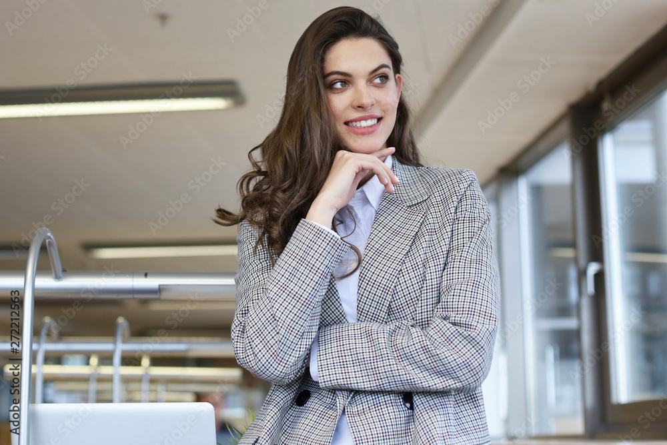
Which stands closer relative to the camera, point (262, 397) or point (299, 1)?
point (299, 1)

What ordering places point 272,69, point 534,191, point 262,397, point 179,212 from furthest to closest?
1. point 262,397
2. point 179,212
3. point 534,191
4. point 272,69

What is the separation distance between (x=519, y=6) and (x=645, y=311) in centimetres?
162

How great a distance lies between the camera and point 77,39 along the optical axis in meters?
3.78

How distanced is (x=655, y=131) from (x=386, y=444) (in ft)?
9.84

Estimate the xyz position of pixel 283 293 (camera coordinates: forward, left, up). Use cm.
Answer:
(110, 8, -11)

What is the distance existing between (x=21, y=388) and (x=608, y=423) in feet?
11.6

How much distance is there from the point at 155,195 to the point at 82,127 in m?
1.68

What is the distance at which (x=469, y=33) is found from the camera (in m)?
3.74

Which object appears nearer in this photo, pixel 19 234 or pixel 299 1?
pixel 299 1

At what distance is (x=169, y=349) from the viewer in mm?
2230

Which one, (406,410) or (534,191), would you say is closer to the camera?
(406,410)

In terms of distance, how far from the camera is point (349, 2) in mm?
3420

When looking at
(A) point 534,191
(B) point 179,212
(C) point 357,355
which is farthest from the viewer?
(B) point 179,212

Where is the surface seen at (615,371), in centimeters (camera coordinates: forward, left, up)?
(387, -155, -82)

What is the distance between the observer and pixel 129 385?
482 inches

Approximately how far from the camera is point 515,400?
5324 millimetres

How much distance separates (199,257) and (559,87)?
241 inches

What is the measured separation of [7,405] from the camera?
14305 mm

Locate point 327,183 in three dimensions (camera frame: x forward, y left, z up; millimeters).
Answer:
(1209, 10, 66)

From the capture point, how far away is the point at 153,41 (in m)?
3.81

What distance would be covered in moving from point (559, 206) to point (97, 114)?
317 centimetres

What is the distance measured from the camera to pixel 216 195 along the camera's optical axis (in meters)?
6.75
